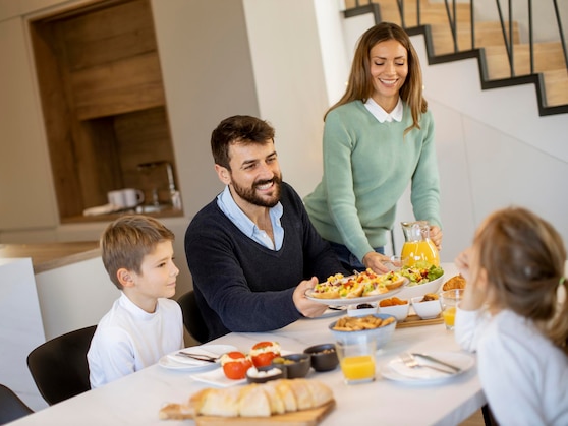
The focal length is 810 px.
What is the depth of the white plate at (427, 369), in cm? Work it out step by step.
Opposite edges: (381, 367), (472, 367)
Actual size ≈ 18.7 cm
Size in pixels = 472 - 381 = 91 px
Depth = focal length · actual size / size in pixels = 810 · 18.7 / 91 = 166.5 cm
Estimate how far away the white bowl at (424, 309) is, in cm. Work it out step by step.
Opposite edges: (411, 306), (441, 306)
Actual size ≈ 7.4 cm
Size in pixels = 441 - 411 = 30 px
Depth = focal length · actual size / size in pixels = 810 · 7.4 / 30 = 199.8 cm
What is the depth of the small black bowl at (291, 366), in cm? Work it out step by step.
Opposite edges: (273, 364), (310, 361)
Actual size ≈ 8.1 cm
Size in pixels = √((310 - 273)² + (364 - 361)²) = 37 px
Depth = focal length · actual size / size in pixels = 810 · 8.1 / 37 = 177.3 cm
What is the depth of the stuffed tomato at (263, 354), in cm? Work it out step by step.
Opposite edges: (249, 354), (280, 354)
Actual size ≈ 7.0 cm
Size in pixels = 280 - 249 = 31 px
Depth = focal length · actual size / size in pixels = 810 · 7.0 / 31 = 182.9 cm
